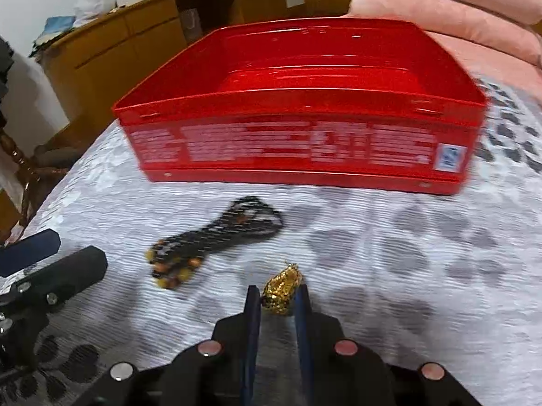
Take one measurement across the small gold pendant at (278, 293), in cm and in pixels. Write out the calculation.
Real size: about 2.6 cm
Edge pixels: (270, 312), (292, 263)
Apparent size = sqrt((292 - 270)^2 + (312 - 263)^2) = 54 px
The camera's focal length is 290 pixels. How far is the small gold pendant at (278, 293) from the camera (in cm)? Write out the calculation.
Depth = focal length * real size / apparent size = 290 * 2.6 / 54 = 14.0 cm
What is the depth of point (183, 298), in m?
0.144
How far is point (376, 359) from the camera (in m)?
0.070
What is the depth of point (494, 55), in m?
0.512
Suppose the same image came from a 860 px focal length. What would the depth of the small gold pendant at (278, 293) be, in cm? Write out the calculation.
Depth = focal length * real size / apparent size = 860 * 2.6 / 54 = 41.4 cm
